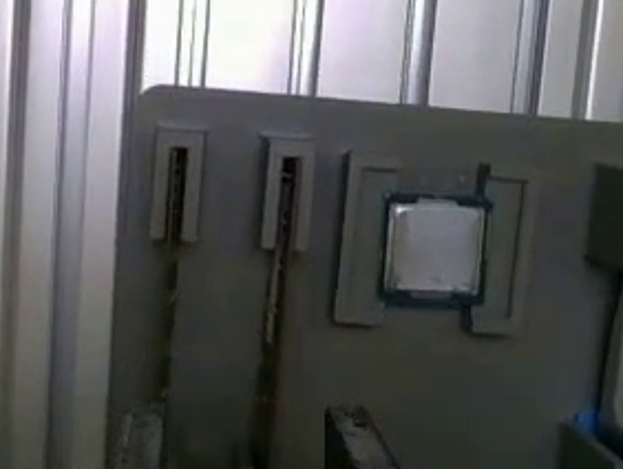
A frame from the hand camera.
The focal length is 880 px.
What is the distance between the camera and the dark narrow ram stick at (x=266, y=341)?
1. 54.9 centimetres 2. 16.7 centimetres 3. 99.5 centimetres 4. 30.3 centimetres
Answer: 4
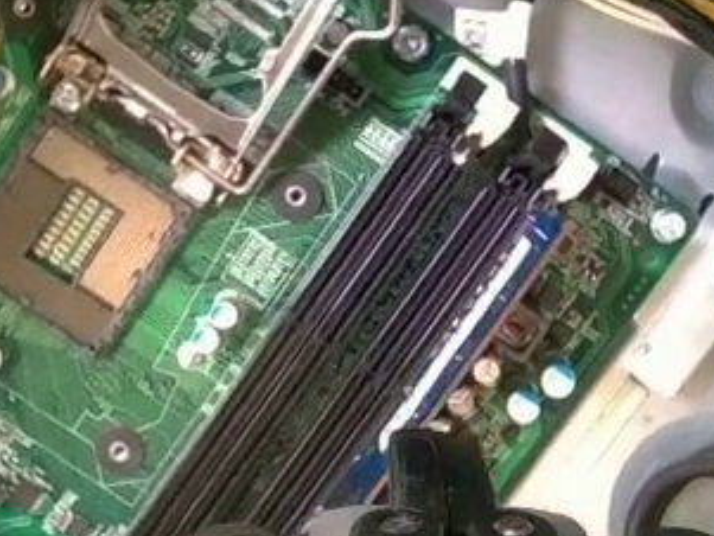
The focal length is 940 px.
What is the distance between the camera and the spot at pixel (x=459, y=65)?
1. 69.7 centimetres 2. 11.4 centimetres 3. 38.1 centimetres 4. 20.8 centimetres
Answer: 4
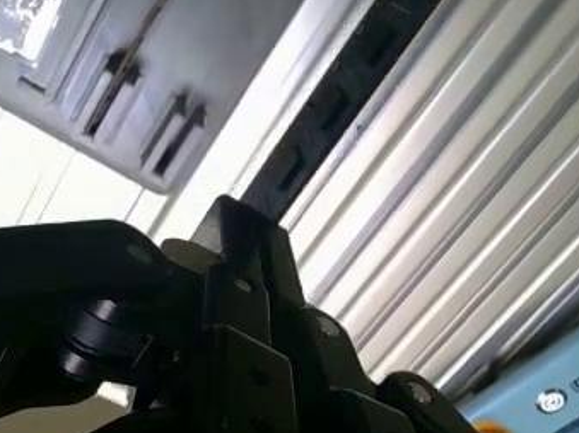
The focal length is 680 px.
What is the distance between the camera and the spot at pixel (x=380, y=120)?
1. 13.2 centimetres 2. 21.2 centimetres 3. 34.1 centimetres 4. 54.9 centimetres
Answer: 3
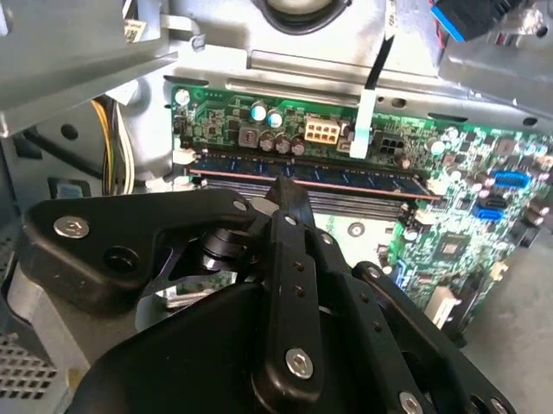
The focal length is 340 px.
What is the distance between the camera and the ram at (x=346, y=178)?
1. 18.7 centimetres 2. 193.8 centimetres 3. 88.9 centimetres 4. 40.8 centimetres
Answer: 1
